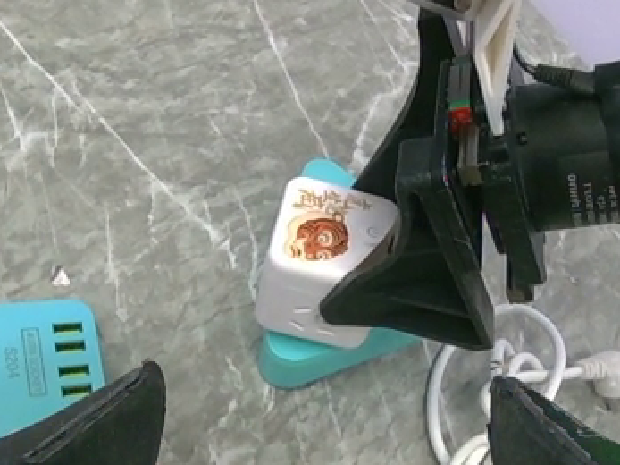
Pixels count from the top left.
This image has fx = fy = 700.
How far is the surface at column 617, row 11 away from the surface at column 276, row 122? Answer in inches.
17.3 inches

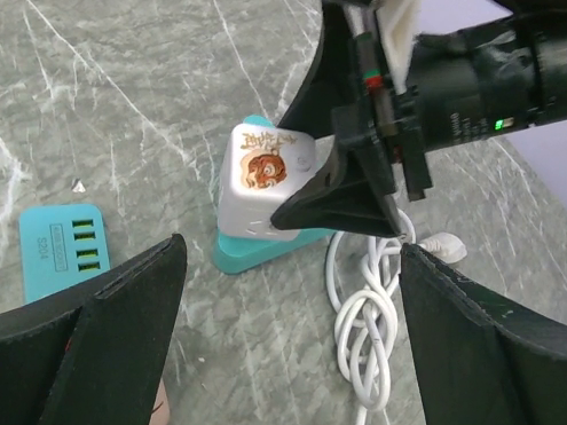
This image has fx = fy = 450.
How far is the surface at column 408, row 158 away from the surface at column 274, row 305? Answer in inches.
7.9 inches

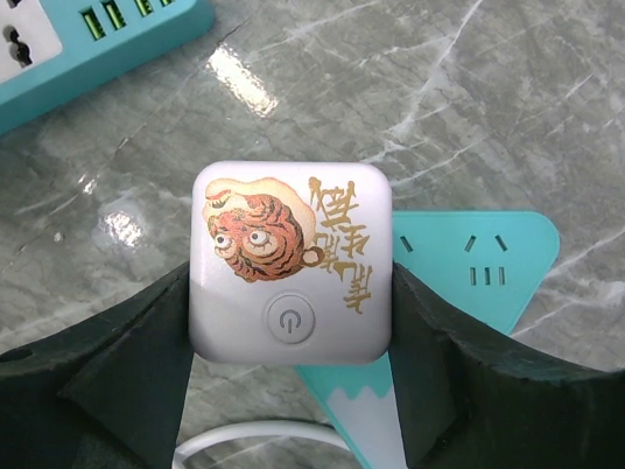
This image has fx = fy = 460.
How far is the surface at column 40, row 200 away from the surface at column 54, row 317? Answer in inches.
2.3 inches

